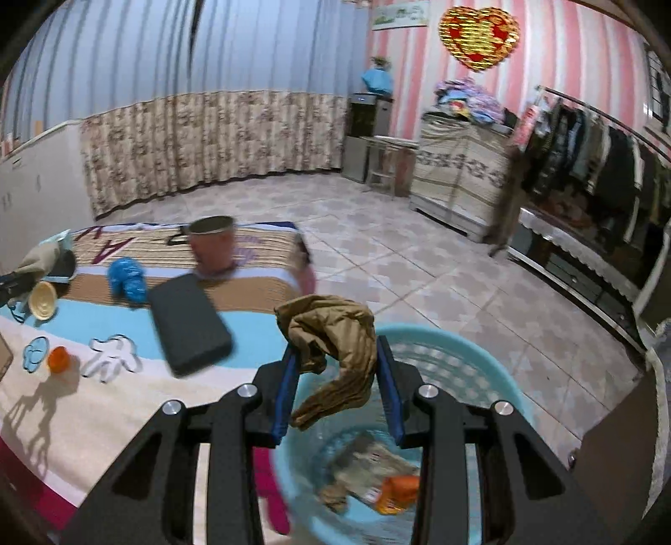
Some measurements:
> Given the orange packet and pixel column 360, row 69, return the one closer to the camera. Answer in JSON.
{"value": "orange packet"}
> How far is pixel column 204, row 319 from me, looking through this camera? [meters] Answer in JSON.
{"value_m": 0.264}
> Where in the image can you see the light blue basket? Answer in JSON.
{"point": [499, 377]}
